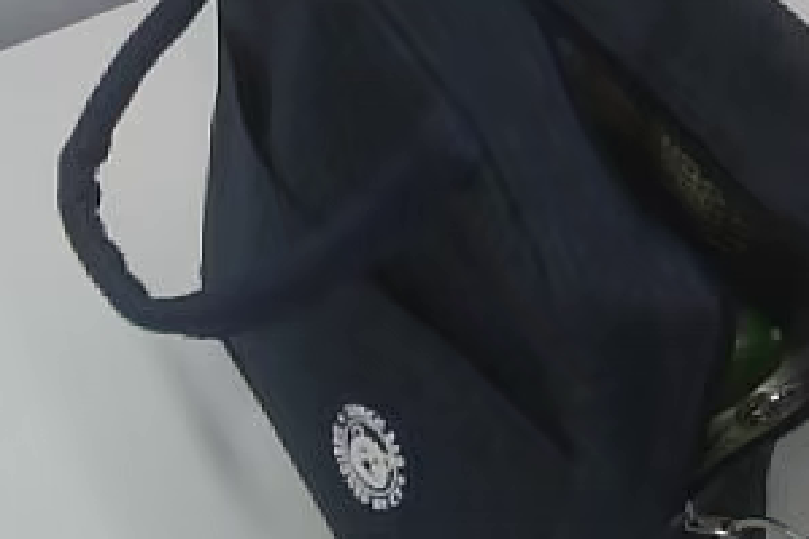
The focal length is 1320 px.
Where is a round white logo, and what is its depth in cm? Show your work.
Position in the image: (370, 456)
Opposite edges: (348, 406), (389, 509)
Size in the image = sqrt((389 - 348)**2 + (509 - 406)**2) = 111 px
Actual size ~ 3.3 cm
Distance from the camera = focal length * actual size / size in the image = 1320 * 3.3 / 111 = 39.2 cm
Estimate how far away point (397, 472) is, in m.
0.383
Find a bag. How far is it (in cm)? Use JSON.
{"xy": [448, 316], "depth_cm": 33.5}
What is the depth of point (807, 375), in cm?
33.4
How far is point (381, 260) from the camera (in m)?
0.335
